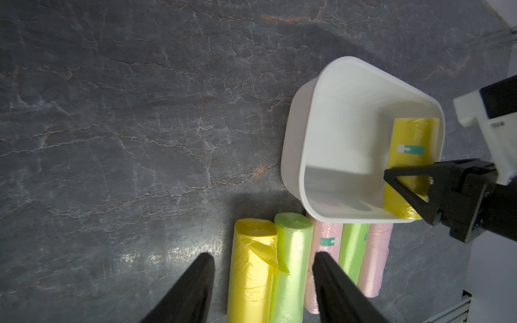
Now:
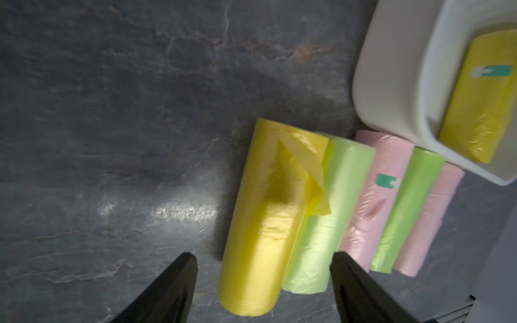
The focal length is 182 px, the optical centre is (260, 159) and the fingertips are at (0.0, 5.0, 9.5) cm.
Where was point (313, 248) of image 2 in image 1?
[285, 297]
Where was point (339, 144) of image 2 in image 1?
[287, 232]
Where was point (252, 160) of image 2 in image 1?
[234, 254]
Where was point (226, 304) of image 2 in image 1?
out of view
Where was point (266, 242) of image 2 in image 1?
[250, 304]
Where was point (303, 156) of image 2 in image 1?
[263, 251]
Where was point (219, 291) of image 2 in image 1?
out of view
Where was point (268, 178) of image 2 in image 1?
[245, 267]
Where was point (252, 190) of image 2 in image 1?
[236, 274]
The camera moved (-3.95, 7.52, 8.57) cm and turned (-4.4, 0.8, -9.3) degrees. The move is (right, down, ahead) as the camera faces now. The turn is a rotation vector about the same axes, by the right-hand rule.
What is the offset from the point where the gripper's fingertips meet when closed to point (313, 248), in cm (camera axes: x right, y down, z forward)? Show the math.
In image 1: (285, 297)
Lens distortion: small
Without the rotation = (285, 297) rotated by (4.4, -0.8, 9.3) degrees = (261, 278)
Disparity in x = 261 - 313 = -52 px
Pixels from centre = 261 - 260 = 1 px
Depth = (focal length * move right - pixels from centre * move ahead) / disparity = (182 * (-3.95) - 1 * 8.57) / (-52) = (-718.9 - 8.57) / (-52) = -727.47 / (-52) = 14.0 cm
Right of the camera: about 4.1 cm
Down from the camera: about 6.4 cm
From the fingertips = (right, down, depth) - fingertips = (4.1, 6.4, 14.0) - (0.0, 5.0, 9.5) = (4.1, 1.4, 4.5) cm
Is that point where the fingertips would close? no
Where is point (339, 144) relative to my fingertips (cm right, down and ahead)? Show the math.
In image 1: (287, 232)
Lens distortion: small, but non-square pixels can throw off triangulation
Depth by eye: about 12.9 cm
Right of the camera = (x - centre x) * depth / focal length = (339 - 260) * 12.9 / 182 = 5.6 cm
Down from the camera = (y - centre y) * depth / focal length = (144 - 159) * 12.9 / 182 = -1.1 cm
From the fingertips = (right, down, depth) - fingertips = (5.6, -1.1, 12.9) - (0.0, 5.0, 9.5) = (5.6, -6.1, 3.4) cm
Is that point where the fingertips would close? no
